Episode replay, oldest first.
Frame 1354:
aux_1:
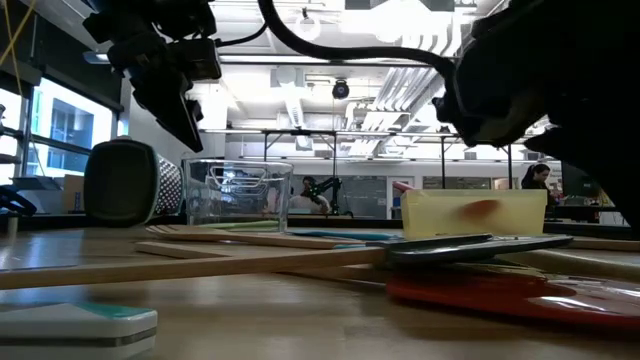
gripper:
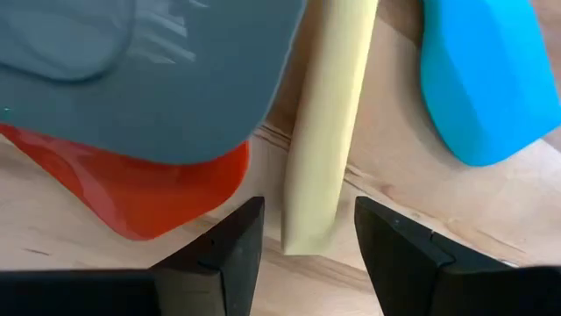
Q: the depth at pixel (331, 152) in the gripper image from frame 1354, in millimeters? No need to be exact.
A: That's 86 millimetres.
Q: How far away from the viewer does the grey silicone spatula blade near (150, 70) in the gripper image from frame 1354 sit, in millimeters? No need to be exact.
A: Close to 58 millimetres.
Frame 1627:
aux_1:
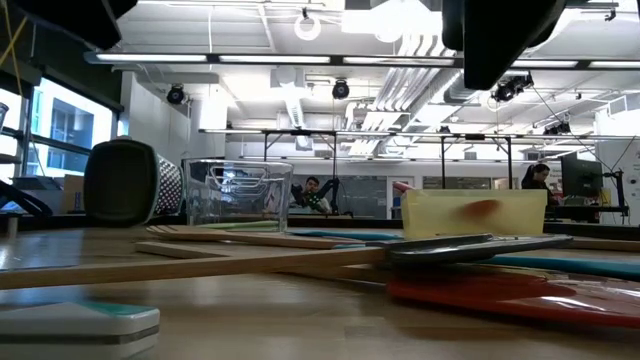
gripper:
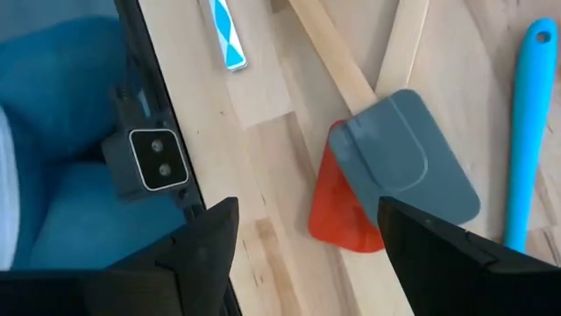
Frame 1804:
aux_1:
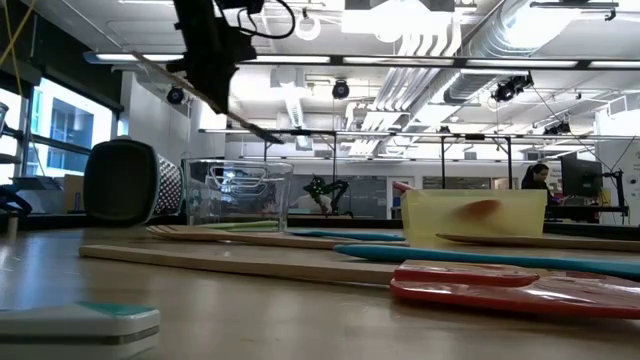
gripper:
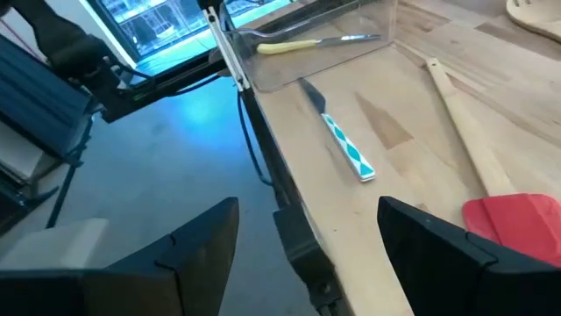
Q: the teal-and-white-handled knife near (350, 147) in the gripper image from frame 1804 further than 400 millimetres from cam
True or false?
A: False.
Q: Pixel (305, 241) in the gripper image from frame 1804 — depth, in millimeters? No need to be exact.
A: 198 millimetres, roughly.
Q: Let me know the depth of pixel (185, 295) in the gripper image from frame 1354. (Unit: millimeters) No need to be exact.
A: About 41 millimetres from the camera.
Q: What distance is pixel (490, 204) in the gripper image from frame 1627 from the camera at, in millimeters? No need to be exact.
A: 178 millimetres or so.
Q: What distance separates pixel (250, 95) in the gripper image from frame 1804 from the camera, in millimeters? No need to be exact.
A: It's roughly 461 millimetres from the lens.
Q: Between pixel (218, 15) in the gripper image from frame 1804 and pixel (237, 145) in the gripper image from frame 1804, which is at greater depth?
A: Probably pixel (237, 145) in the gripper image from frame 1804.
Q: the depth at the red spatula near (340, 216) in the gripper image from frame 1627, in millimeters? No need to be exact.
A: The camera is 192 millimetres from the red spatula near (340, 216) in the gripper image from frame 1627.
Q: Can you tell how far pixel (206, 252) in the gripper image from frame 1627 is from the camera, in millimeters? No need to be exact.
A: Roughly 72 millimetres from the viewpoint.
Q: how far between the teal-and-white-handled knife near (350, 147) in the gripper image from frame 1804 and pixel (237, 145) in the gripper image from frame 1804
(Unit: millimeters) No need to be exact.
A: roughly 1432 millimetres
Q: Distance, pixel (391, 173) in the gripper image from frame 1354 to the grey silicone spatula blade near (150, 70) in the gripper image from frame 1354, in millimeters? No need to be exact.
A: I get 85 millimetres.
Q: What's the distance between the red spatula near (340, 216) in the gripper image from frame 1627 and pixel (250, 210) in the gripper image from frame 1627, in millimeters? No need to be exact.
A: Straight line: 72 millimetres.
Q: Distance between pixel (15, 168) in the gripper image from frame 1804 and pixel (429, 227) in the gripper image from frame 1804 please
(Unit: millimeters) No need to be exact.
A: Around 2745 millimetres, point to point.
